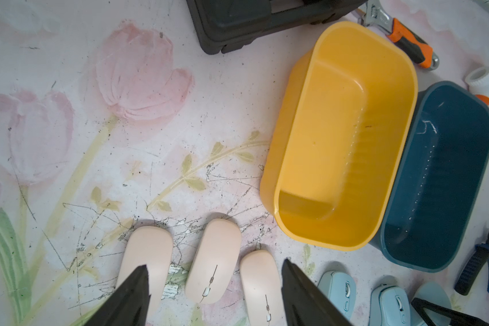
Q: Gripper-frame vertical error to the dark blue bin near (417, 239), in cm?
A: down 16.1
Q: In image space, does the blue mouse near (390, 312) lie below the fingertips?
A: yes
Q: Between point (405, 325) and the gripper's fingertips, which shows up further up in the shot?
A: the gripper's fingertips
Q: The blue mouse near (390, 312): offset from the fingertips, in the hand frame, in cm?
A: right 29.5, down 26.4, forward 12.3
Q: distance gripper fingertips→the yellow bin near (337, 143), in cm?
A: 29.0
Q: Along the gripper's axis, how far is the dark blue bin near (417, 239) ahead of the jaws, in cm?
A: 17.7
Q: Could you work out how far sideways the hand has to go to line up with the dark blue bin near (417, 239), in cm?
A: right 34.2
